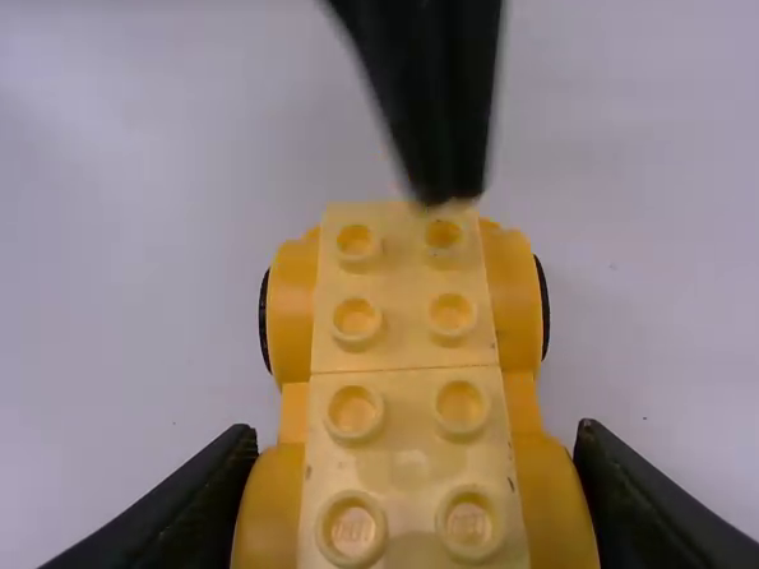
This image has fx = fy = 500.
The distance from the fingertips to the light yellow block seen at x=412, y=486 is 23mm.
